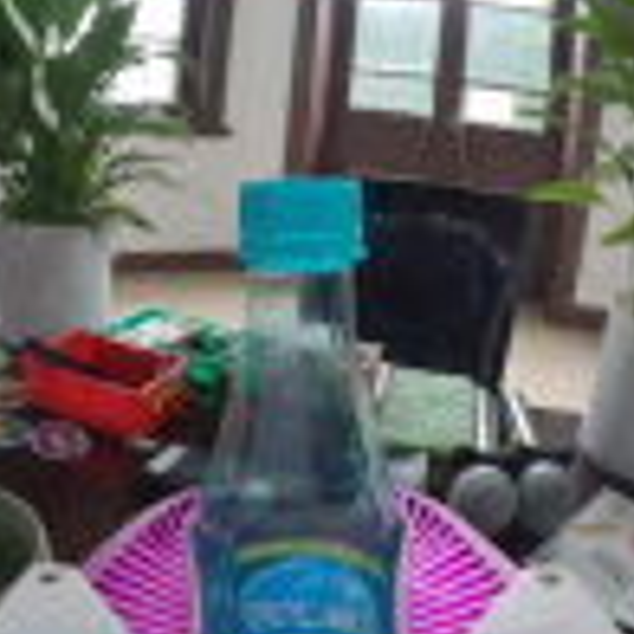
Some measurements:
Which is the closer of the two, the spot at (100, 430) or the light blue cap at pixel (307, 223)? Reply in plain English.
Depth-wise, of the spot at (100, 430) and the light blue cap at pixel (307, 223), the nearer is the light blue cap at pixel (307, 223).
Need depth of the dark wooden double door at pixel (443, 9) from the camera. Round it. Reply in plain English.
Looking through the camera, the dark wooden double door at pixel (443, 9) is about 3.9 meters away.
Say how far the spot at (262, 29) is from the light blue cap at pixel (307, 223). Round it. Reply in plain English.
The estimated distance from the light blue cap at pixel (307, 223) to the spot at (262, 29) is 4.6 meters.
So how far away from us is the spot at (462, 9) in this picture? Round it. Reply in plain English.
In camera coordinates, the spot at (462, 9) has a depth of 3.9 meters.
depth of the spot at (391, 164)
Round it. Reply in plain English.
The z-distance from the camera to the spot at (391, 164) is 4.5 meters.
